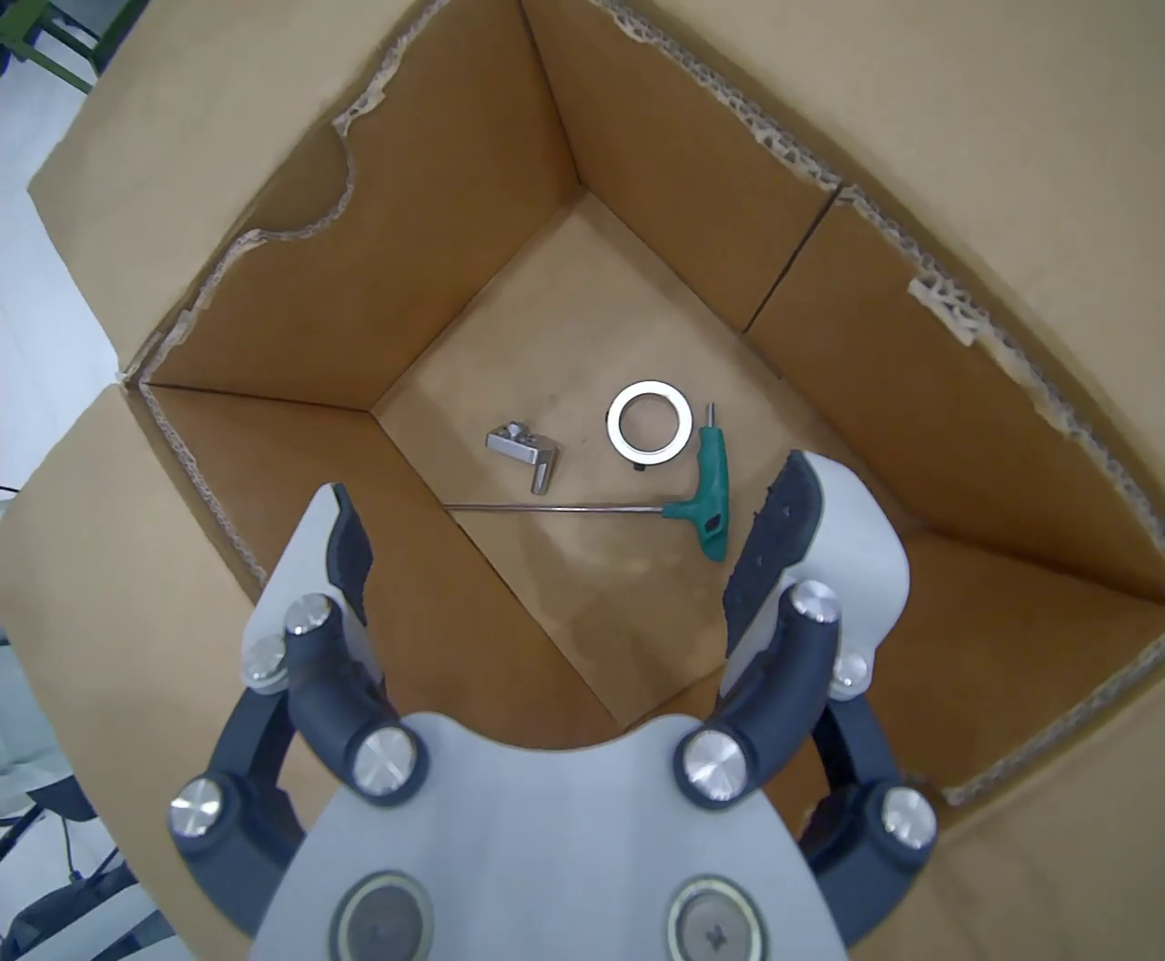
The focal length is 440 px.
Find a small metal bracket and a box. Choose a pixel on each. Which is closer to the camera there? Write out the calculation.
Small metal bracket: at (511, 439), depth ≈ 27.7 cm
Box: at (447, 228), depth ≈ 23.1 cm
Depths: 23.1 < 27.7
Answer: box
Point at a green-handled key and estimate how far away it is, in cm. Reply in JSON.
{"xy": [705, 509], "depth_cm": 25.0}
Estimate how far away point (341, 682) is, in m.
0.07
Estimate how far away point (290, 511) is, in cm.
19.4
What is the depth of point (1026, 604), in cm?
13.6
